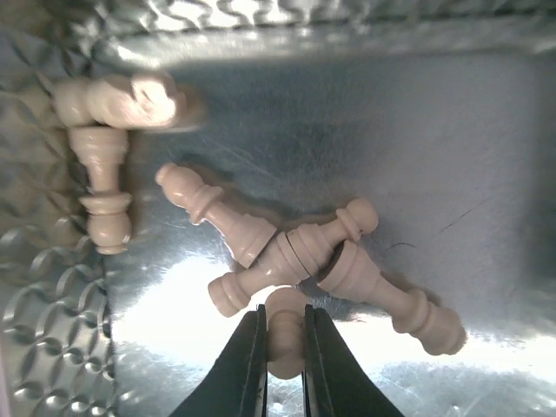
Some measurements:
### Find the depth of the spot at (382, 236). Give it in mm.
Maybe 114 mm.

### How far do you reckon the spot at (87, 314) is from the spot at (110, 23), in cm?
roughly 9.7 cm

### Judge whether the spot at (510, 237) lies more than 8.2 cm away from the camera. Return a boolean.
true

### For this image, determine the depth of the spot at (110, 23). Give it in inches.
Approximately 4.1 in.

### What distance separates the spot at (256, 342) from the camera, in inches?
The camera is 2.8 in from the spot at (256, 342).

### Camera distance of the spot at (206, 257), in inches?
Estimated at 4.9 in.

